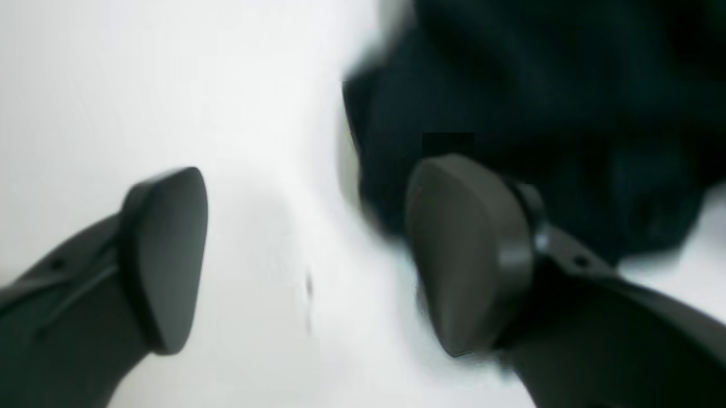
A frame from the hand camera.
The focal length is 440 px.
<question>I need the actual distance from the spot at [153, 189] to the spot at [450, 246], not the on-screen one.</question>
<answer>0.061 meters</answer>
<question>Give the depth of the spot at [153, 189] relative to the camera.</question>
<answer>0.084 meters</answer>
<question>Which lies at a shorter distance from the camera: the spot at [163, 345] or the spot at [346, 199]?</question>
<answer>the spot at [163, 345]</answer>
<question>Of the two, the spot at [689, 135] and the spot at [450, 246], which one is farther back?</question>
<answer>the spot at [689, 135]</answer>
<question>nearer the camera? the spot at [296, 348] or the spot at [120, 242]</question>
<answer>the spot at [120, 242]</answer>
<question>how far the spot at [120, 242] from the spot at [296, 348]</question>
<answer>0.132 meters</answer>
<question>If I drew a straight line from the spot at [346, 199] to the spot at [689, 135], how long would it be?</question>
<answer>0.155 meters</answer>
